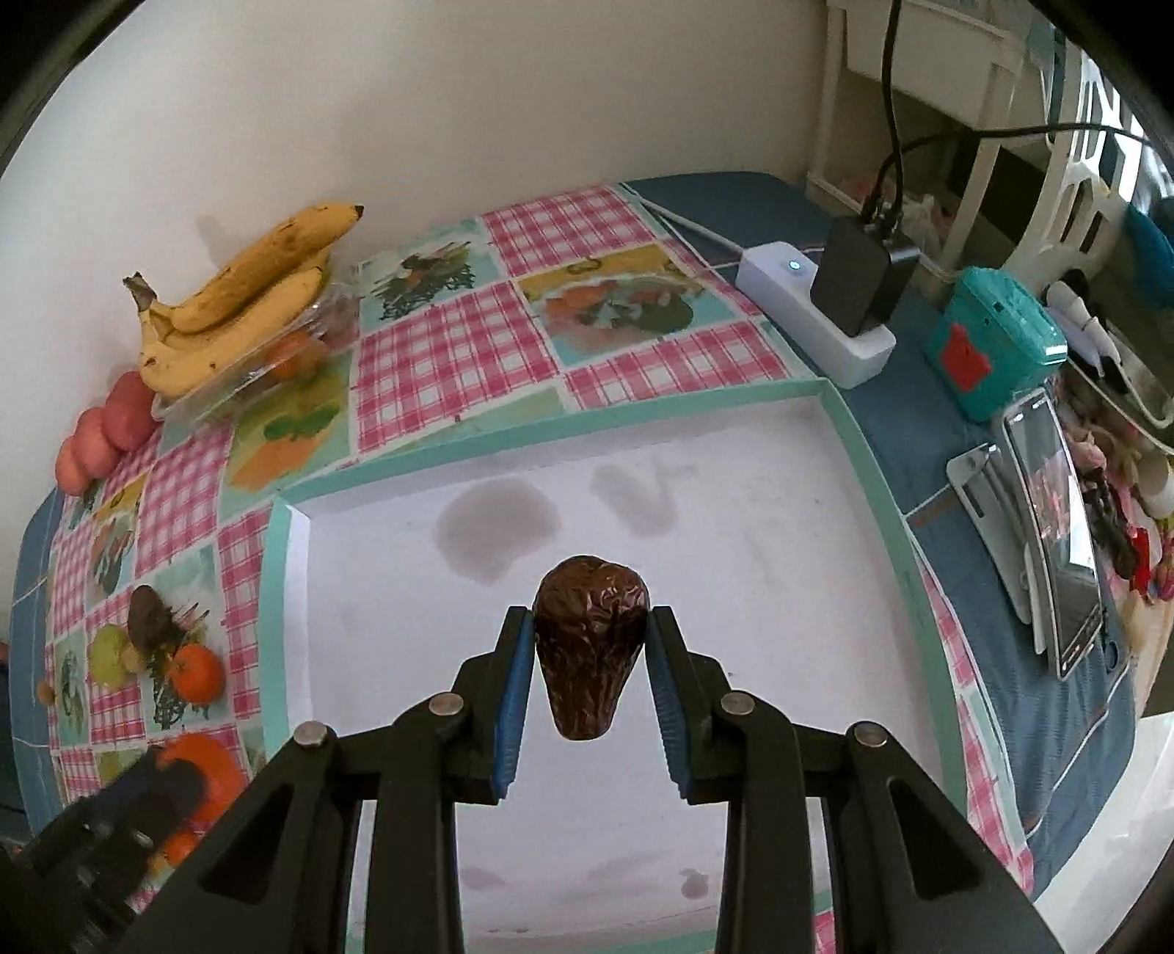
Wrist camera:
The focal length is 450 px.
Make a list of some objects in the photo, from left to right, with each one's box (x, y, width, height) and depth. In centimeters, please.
clear plastic container: [152, 283, 208, 143], 25.2 cm
yellow banana: [169, 203, 194, 132], 22.8 cm
white tray: [260, 379, 705, 571], 19.8 cm
white power strip: [735, 242, 161, 148], 24.9 cm
black power adapter: [810, 216, 110, 121], 18.8 cm

